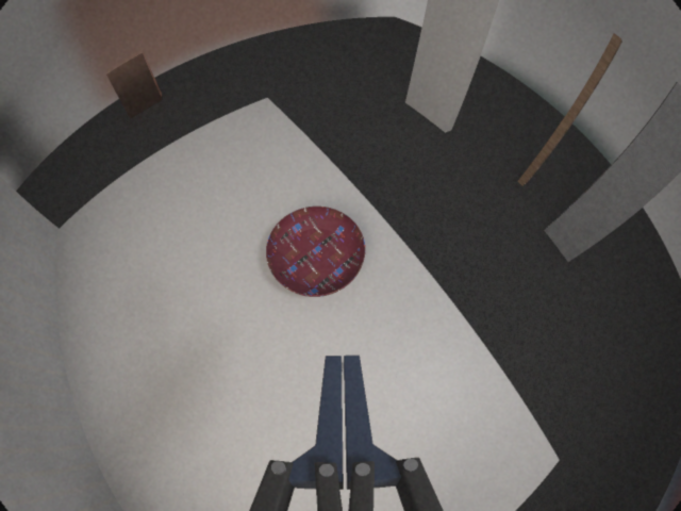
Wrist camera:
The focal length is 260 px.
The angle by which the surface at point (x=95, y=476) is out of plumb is 0°.
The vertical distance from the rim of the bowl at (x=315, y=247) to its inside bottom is 0.036 m.
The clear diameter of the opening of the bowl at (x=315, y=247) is 0.162 m.
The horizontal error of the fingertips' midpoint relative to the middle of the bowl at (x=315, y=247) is 0.191 m.
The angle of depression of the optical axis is 65°.
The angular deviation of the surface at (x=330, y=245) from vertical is 90°.
